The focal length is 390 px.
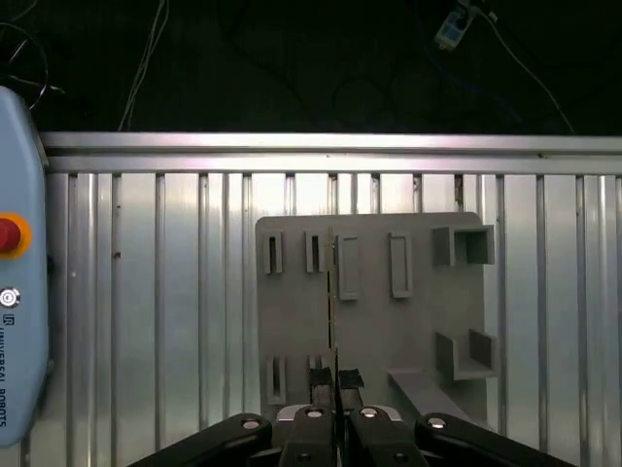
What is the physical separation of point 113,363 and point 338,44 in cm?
115.9

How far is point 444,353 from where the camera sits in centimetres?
33.2

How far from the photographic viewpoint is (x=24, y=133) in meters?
0.31

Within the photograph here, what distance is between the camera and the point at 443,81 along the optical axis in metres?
1.22

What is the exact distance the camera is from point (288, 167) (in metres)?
0.36

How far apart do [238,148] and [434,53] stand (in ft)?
3.63

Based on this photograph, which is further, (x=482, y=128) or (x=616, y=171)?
(x=482, y=128)

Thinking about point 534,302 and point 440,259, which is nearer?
point 440,259

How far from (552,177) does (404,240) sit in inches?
6.38

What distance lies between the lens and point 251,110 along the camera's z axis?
119.5 centimetres

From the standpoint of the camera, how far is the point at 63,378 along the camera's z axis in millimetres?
343

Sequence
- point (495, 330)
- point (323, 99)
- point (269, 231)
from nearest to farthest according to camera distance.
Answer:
point (269, 231), point (495, 330), point (323, 99)

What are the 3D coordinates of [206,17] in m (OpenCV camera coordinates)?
(-0.329, -0.697, 1.200)

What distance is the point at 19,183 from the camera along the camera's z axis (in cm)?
30.6

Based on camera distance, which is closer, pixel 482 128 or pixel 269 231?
pixel 269 231

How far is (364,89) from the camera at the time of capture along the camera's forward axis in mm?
1209

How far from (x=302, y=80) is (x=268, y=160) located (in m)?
0.95

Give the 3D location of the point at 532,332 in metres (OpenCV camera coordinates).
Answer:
(0.210, 0.089, 0.361)

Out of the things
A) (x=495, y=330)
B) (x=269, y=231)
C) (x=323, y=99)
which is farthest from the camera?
(x=323, y=99)

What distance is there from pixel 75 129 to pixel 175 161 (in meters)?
1.05

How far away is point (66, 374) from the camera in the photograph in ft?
1.13

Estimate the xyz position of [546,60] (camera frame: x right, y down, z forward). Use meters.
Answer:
(0.772, -0.581, 1.244)

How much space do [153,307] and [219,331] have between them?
0.06 metres
